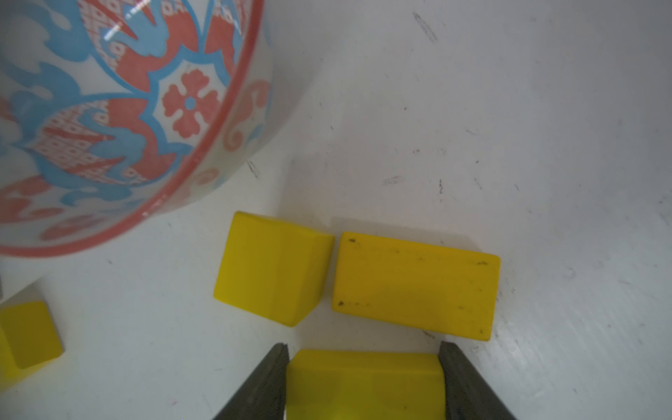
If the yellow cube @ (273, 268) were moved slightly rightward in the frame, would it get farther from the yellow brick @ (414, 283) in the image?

no

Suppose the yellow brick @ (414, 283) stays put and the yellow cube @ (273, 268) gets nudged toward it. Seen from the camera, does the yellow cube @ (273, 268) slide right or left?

right

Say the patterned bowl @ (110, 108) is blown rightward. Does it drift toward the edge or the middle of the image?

the middle

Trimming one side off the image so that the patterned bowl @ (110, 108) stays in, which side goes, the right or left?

right

